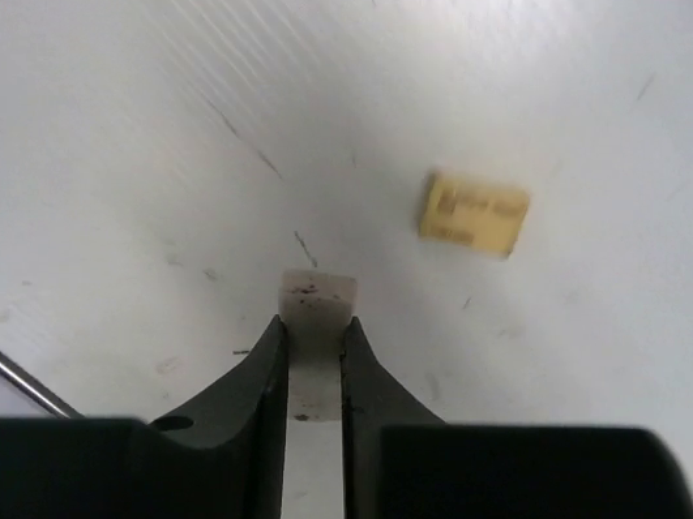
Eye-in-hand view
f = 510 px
Question: Quick one: the spot at pixel <418, 504> or the spot at pixel <209, 5>, which is farther out from the camera?
Answer: the spot at pixel <209, 5>

Question: Can you tell how far the spot at pixel <249, 168> is from the camera? Round it.
Answer: 19 centimetres

Question: For this image, determine the depth of the spot at pixel <475, 354>. Round it.
Answer: 21 centimetres

Question: What's the camera depth reading for the spot at pixel <243, 270>? Round it.
Answer: 21 centimetres

Question: I'd like the distance from the camera to the spot at pixel <129, 202>. Round it.
Answer: 20 centimetres

Question: Distance between the spot at pixel <129, 202> and the spot at pixel <475, 354> please
Round it.
Answer: 15 centimetres

Question: Is the spot at pixel <165, 279> less than 9.6 centimetres away from where the picture was taken? Return a boolean.
Answer: false

